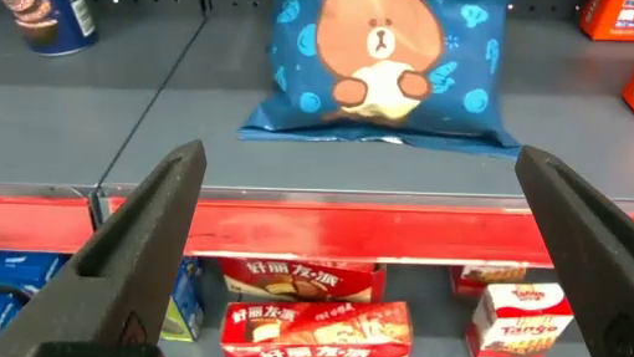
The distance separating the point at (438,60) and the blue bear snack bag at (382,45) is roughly 3.4 centimeters.
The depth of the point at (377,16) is 22.6 centimeters.
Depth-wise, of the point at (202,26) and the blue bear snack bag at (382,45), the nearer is the blue bear snack bag at (382,45).
